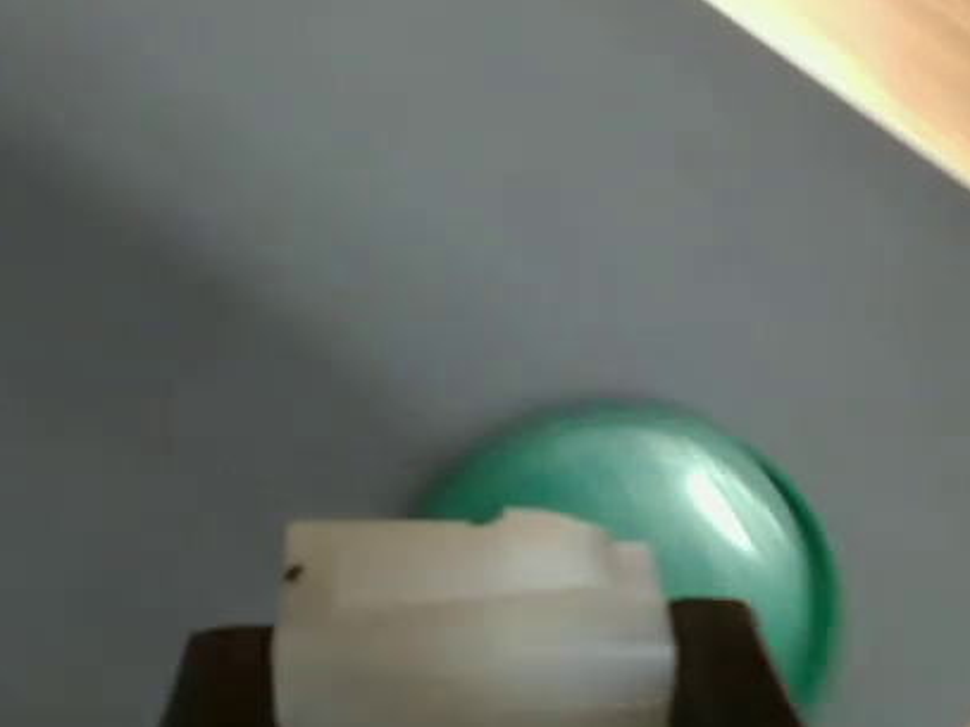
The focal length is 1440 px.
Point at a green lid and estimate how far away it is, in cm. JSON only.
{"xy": [649, 473], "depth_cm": 28.4}
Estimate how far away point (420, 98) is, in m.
0.274
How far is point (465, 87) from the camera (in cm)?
27.5
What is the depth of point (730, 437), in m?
0.287
